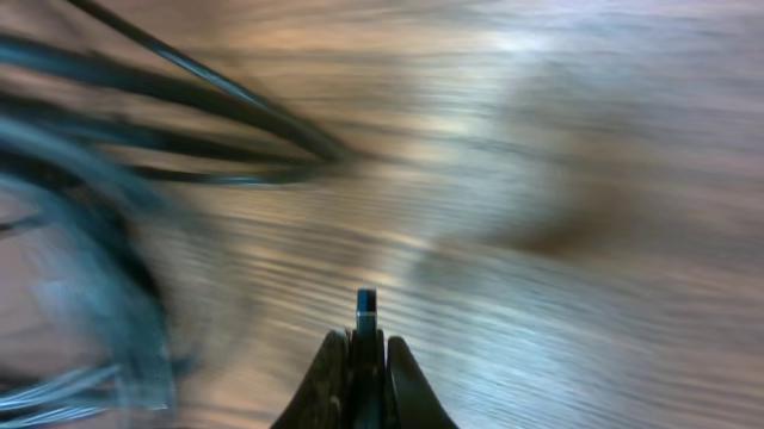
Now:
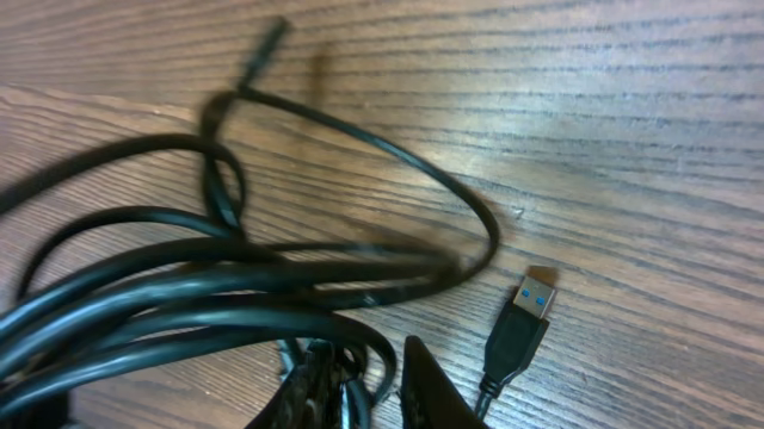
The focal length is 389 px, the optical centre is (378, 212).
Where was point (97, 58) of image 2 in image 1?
out of view
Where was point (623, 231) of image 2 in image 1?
[523, 85]
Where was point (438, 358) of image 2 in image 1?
[347, 277]
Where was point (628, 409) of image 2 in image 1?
[553, 302]
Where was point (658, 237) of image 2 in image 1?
[564, 84]
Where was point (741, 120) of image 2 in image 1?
out of view
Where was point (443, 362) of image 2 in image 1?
[353, 282]
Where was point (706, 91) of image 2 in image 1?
out of view
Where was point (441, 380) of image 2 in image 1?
on the gripper
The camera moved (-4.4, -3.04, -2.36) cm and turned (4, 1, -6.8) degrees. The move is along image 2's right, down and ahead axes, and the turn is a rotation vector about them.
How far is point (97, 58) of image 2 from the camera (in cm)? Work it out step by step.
Same point in image 1: out of view, so can't triangulate
Depth ≈ 24.3 cm
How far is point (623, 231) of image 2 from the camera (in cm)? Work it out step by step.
Same point in image 1: (523, 85)
Lens distortion: small
Without the rotation = (523, 85) rotated by (-4, -1, 6.8) degrees = (525, 132)
Parallax in y = 132 - 231 = -99 px
Pixels from centre = 132 - 212 = -80 px
Depth = (focal length * move down - pixels from centre * move ahead) / parallax = (389 * (-3.04) - (-80) * (-2.36)) / (-99) = (-1182.56 - 188.8) / (-99) = -1371.36 / (-99) = 13.9 cm
